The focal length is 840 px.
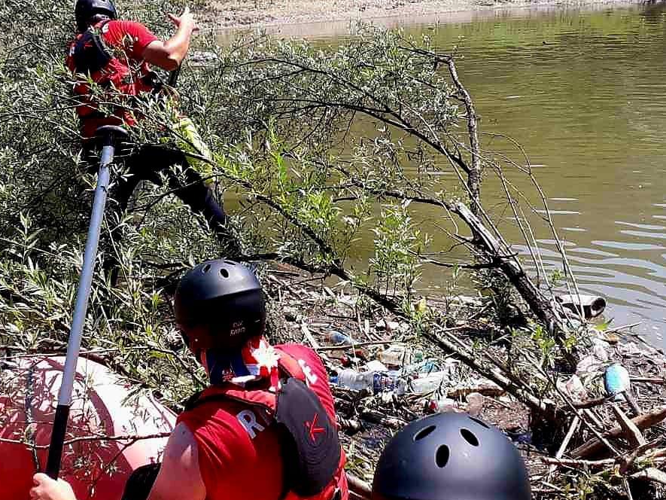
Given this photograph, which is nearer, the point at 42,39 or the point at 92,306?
the point at 92,306

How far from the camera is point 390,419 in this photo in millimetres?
5541

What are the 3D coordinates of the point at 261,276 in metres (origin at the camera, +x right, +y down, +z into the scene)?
(-0.47, 0.17, 5.43)

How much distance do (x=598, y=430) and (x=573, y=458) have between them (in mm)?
191

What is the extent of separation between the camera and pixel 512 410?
231 inches

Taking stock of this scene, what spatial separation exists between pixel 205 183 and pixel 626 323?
14.5 feet

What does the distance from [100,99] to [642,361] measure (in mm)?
4518

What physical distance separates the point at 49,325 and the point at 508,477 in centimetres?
307

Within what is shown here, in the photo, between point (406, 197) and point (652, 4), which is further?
point (652, 4)

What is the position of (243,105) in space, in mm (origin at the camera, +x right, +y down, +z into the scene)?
(-775, -1253, 7130)

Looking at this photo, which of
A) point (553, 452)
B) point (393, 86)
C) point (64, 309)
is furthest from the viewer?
point (393, 86)

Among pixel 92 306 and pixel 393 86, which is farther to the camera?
pixel 393 86

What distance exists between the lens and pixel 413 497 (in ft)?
5.21

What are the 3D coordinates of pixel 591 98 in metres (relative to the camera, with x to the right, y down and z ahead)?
(5.46, -3.22, 17.74)

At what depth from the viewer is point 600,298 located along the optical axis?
751cm

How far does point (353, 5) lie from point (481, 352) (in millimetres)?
37317

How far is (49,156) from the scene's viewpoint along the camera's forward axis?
20.0 ft

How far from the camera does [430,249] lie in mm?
9387

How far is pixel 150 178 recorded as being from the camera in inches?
206

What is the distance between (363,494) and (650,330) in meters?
4.23

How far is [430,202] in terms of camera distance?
5.69 meters

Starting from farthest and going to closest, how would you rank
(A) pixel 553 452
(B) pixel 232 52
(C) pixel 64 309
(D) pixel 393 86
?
1. (B) pixel 232 52
2. (D) pixel 393 86
3. (A) pixel 553 452
4. (C) pixel 64 309

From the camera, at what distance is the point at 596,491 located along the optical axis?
428cm
